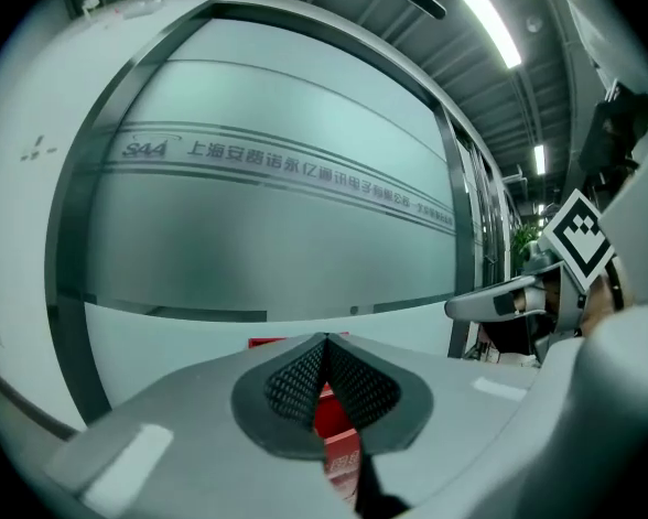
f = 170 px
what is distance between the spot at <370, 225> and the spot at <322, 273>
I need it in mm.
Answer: roughly 304 mm
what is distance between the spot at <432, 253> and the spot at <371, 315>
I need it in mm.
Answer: roughly 562 mm
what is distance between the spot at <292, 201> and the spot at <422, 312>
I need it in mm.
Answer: roughly 908 mm
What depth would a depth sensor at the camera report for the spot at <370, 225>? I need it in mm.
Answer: roughly 694 mm
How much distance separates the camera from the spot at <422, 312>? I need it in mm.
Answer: roughly 864 mm
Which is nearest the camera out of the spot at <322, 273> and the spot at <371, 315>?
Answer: the spot at <322, 273>
